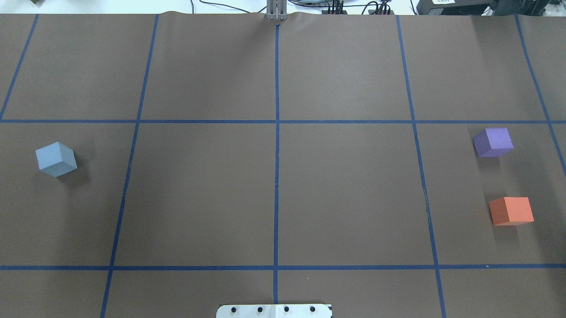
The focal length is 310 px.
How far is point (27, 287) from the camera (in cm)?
73.2
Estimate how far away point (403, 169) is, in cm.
85.4
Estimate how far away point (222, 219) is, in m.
0.797
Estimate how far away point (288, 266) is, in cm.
76.3
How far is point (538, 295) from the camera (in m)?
0.749
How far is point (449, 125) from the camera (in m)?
0.901
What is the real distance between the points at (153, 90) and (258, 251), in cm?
57.6
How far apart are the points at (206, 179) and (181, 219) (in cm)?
12.0
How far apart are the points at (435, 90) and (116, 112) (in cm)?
96.1
